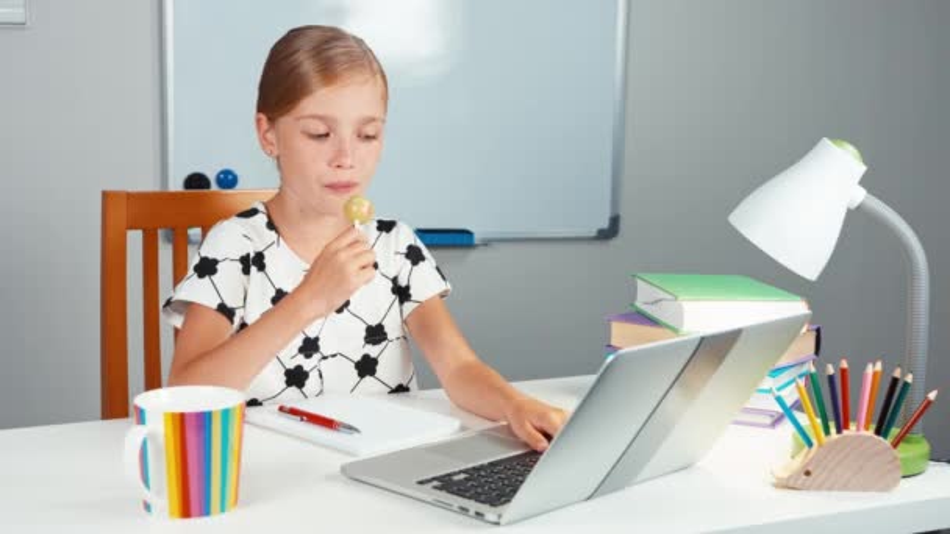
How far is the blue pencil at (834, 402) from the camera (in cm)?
99.0
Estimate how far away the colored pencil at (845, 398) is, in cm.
101.0
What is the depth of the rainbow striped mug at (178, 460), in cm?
85.2
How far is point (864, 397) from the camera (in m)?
1.015
